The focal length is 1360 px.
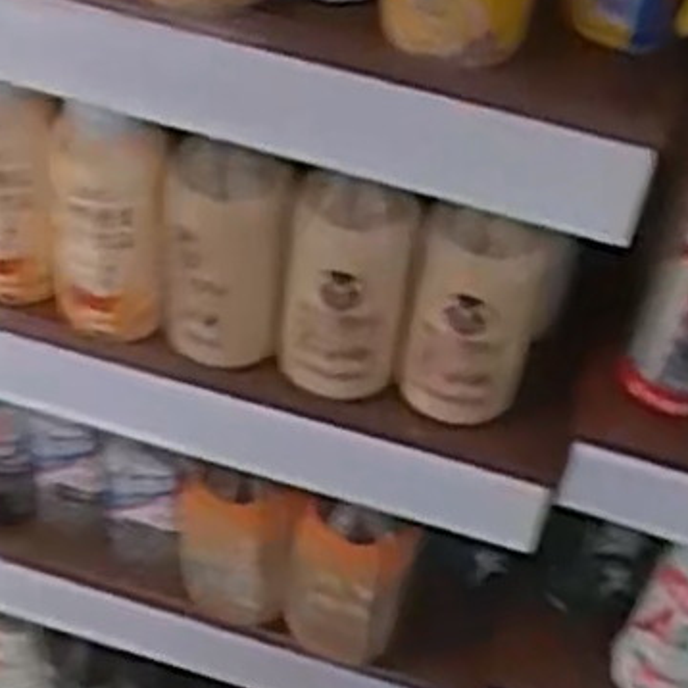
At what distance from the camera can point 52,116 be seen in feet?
2.222

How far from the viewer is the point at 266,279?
27.99 inches

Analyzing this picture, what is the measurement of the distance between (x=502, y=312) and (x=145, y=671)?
0.494m

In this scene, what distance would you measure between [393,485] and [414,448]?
0.026m

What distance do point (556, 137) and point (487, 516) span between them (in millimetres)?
272

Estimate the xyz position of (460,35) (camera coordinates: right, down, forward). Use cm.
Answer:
(4.8, -12.7, 56.0)

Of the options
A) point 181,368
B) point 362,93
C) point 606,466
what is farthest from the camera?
point 181,368

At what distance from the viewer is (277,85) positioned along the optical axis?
557 mm

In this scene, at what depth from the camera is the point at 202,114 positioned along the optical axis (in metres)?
0.575

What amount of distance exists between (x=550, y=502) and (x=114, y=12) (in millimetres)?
340

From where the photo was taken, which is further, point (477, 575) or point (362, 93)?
point (477, 575)

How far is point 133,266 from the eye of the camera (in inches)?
29.18

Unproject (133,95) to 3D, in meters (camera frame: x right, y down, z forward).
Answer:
(-0.090, -0.106, 0.582)

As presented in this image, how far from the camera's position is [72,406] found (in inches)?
30.85

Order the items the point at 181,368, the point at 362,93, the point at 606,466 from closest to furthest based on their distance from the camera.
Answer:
the point at 362,93 < the point at 606,466 < the point at 181,368

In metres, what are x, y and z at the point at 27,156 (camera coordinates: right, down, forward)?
(-0.164, -0.097, 0.709)

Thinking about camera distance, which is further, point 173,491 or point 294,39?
point 173,491

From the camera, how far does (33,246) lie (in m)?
0.761

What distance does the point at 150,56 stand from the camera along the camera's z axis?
57.3cm

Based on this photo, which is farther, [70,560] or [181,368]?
[70,560]

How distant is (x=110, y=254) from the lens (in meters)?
0.739

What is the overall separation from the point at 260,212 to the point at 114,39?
0.424 feet

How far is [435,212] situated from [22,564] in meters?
0.473
